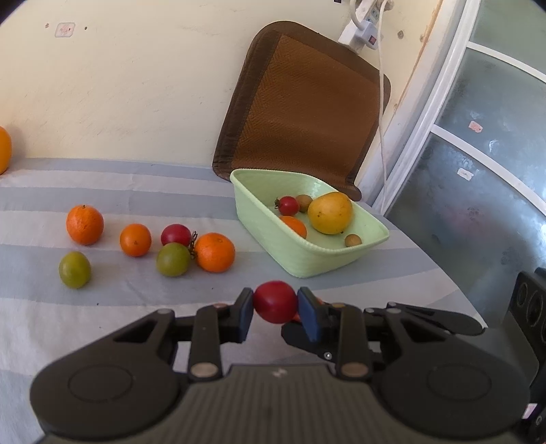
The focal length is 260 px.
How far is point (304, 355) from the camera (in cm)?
18.7
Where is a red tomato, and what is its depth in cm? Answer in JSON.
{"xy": [275, 301], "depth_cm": 13.9}
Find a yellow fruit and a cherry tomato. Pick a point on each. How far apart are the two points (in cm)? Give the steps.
Yellow fruit: pixel (330, 212), depth ≈ 32.3 cm
Cherry tomato: pixel (288, 206), depth ≈ 35.2 cm
Offset across the image ≈ 5.4 cm
Depth offset = 35.2 − 32.3 = 2.9 cm
Total distance = √(offset across the image² + depth offset²) = √(5.4² + 2.9²) = 6.1 cm
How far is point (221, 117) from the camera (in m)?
0.414
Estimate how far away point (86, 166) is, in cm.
30.2
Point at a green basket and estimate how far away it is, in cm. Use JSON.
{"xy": [300, 260], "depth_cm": 24.1}
